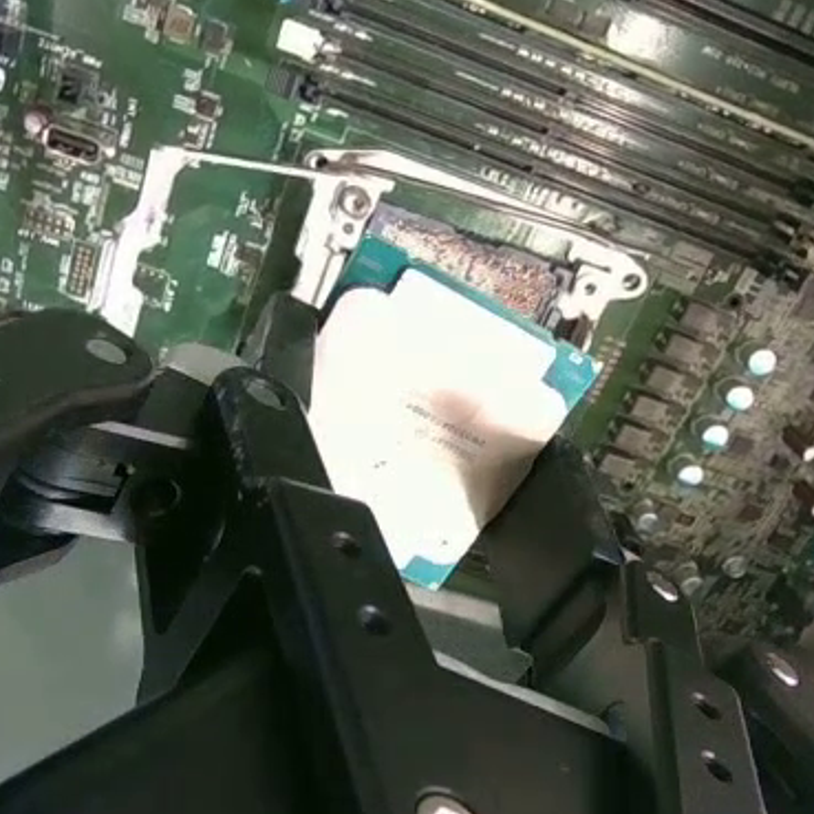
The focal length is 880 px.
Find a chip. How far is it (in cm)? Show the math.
Position in the image: (442, 424)
Edge pixels: (315, 341), (518, 482)
Apparent size = √((518 − 315)² + (482 − 341)²) = 247 px
True size ≈ 4.3 cm
Depth = focal length × true size ÷ apparent size = 880 × 4.3 ÷ 247 = 15.3 cm
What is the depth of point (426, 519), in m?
0.153
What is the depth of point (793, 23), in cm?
22.1
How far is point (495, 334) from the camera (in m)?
0.140
